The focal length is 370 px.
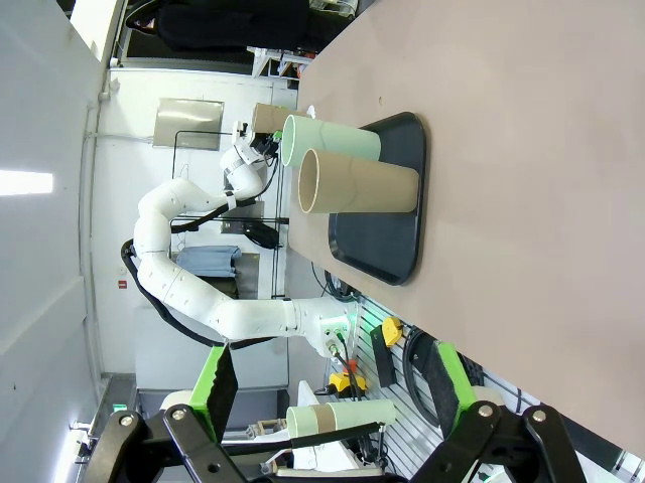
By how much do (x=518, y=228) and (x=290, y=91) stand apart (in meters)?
4.152

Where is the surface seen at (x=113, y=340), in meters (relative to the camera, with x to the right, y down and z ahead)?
(-2.705, 1.164, 4.004)

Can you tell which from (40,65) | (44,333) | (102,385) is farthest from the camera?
(102,385)

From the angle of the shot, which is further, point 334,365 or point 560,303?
point 334,365

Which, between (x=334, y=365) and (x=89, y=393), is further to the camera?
(x=89, y=393)

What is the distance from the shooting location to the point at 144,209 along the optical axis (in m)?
1.018

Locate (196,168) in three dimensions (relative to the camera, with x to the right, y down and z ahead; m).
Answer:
(-1.482, -0.928, 3.925)

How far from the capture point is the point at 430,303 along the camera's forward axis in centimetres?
47.3

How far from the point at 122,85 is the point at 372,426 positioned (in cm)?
445.5

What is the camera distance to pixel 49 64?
2.125 metres

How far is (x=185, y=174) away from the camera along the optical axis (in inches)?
153.85

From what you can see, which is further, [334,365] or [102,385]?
[102,385]

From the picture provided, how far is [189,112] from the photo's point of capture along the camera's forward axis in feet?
12.376

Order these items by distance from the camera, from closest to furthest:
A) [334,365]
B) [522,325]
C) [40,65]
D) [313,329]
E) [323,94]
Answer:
[522,325] → [323,94] → [313,329] → [334,365] → [40,65]

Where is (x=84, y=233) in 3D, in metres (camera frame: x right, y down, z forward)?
(-2.776, -0.179, 3.552)

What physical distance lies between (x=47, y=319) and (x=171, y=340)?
5.850 feet

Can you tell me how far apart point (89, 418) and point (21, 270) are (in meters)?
2.388

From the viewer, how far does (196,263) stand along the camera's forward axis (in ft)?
12.884

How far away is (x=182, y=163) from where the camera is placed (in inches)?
152.72

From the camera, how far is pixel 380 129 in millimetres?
591

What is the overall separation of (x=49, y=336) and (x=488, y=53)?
3.644m

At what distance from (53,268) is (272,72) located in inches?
114.58

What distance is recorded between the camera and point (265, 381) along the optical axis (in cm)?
455.8
